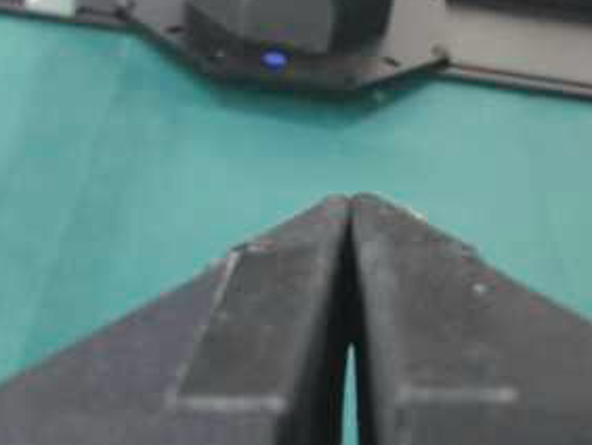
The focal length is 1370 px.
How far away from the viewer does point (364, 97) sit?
786 mm

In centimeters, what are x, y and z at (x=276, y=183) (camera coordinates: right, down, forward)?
(-1.0, -2.0, 69.3)

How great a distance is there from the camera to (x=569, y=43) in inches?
35.44

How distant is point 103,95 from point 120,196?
0.329ft

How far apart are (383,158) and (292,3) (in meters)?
0.114

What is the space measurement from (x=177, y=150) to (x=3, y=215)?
0.351 ft

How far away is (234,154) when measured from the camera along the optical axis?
71.2cm

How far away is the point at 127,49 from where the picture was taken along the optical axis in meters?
0.793

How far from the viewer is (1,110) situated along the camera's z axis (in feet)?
2.342

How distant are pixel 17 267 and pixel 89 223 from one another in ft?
0.157

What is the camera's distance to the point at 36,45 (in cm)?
78.0

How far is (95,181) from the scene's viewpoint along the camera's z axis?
0.669 metres

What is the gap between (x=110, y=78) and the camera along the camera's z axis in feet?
2.493

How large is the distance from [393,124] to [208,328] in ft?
2.183

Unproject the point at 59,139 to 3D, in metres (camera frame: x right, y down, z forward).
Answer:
(-0.120, -0.042, 0.698)

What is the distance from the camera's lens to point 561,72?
0.860 meters

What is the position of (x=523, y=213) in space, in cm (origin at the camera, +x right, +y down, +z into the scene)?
(11.8, -0.5, 70.4)

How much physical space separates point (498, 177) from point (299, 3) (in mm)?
155
